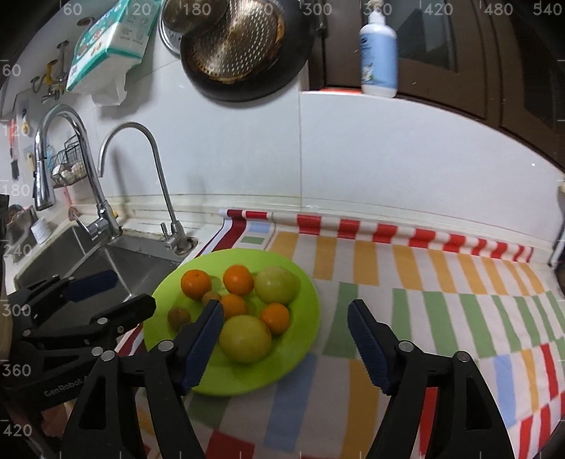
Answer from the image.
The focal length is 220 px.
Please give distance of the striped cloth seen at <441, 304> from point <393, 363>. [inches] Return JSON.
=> {"value_in": 10}
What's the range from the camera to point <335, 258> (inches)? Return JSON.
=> {"value_in": 13}
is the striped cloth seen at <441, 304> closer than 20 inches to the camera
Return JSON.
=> {"value": true}
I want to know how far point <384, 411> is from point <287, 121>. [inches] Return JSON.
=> {"value_in": 16}
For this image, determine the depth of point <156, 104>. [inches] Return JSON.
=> {"value_in": 13}
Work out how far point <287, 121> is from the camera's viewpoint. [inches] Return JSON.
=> {"value_in": 12}
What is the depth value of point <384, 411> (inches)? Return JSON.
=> {"value_in": 6}
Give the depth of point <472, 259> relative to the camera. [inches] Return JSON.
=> {"value_in": 12}
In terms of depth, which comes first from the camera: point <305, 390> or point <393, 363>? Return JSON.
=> {"value": "point <393, 363>"}
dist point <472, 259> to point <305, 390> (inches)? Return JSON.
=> {"value_in": 15}
